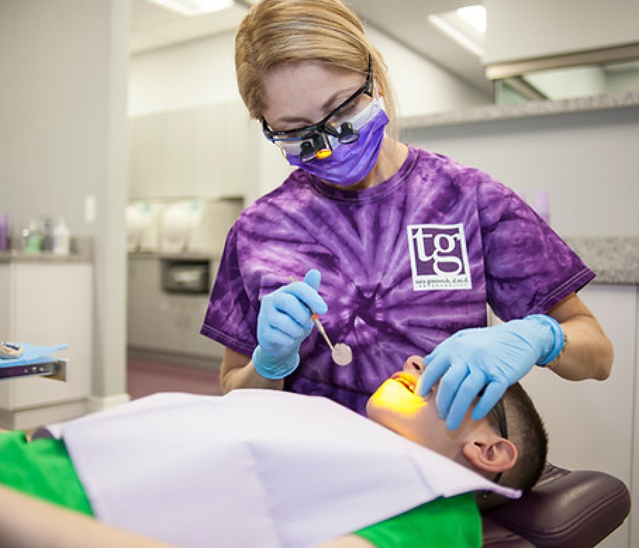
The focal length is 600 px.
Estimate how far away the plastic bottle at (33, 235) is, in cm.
343.0
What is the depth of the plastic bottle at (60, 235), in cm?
341.2
